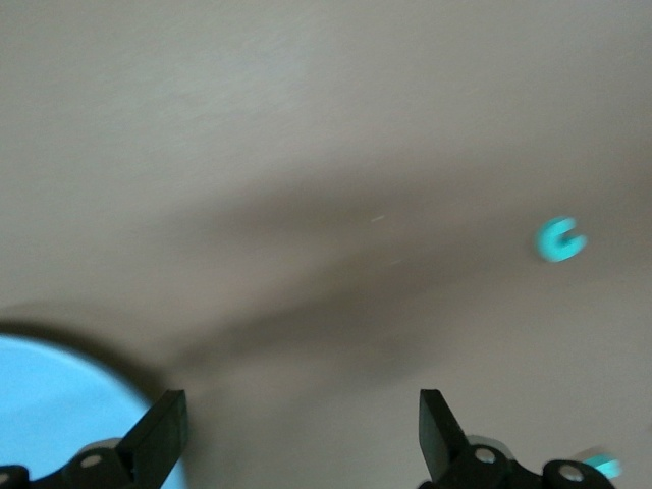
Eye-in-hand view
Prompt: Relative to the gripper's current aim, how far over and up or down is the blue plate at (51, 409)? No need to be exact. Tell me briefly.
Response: I'd say 151 millimeters left and 36 millimeters down.

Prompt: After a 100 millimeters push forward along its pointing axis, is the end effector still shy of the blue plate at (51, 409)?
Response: No

